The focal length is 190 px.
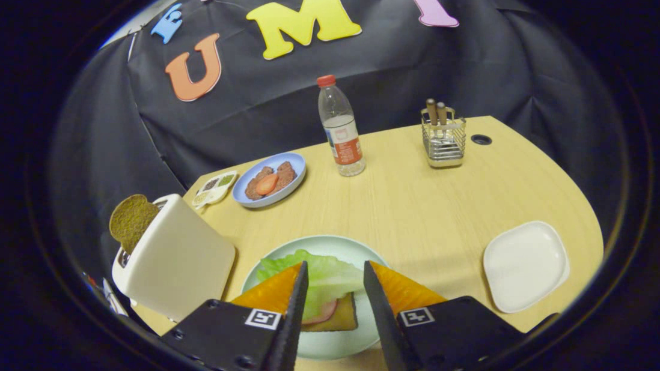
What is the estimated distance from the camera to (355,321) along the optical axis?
164mm

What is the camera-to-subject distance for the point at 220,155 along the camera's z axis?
763 millimetres

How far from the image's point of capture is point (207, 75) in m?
0.54

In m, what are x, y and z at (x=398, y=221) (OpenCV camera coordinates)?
(0.106, 0.065, 0.282)

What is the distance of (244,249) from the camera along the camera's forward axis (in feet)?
1.05

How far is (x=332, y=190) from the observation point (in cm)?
40.2

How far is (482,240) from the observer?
19.4cm

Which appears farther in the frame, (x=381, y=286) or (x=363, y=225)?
(x=363, y=225)

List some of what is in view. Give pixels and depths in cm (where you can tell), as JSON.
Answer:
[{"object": "cream toaster", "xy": [178, 259]}, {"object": "wire cutlery caddy", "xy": [443, 139]}, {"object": "water bottle", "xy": [339, 128]}, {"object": "white tray", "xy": [525, 265]}, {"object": "black cloth wall", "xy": [475, 79], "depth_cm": 47.7}, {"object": "pale wooden bench", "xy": [428, 212], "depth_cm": 27.7}]

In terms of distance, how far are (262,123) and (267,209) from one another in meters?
0.45

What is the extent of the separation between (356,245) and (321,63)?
2.114ft

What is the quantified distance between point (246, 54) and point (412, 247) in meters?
0.83

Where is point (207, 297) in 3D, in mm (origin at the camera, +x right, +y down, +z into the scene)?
(-185, 194, 194)

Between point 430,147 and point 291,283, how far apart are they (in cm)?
36.4

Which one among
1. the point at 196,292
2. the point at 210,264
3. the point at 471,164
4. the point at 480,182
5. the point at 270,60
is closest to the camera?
the point at 196,292

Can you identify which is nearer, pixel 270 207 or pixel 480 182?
pixel 480 182

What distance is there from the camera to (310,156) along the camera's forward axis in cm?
57.4

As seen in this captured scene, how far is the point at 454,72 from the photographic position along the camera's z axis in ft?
1.59
